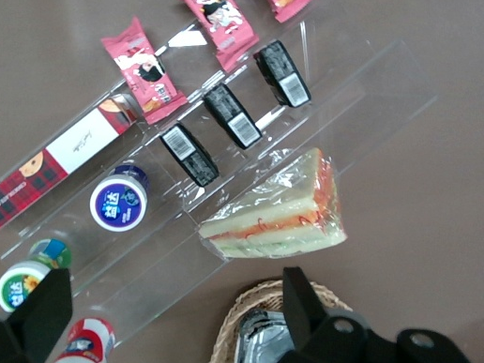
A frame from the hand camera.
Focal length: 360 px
Operator: What is the Euclidean distance from the gripper fingertips to the plastic-wrapped triangular sandwich? Use cm.
Robot: About 16.7 cm.
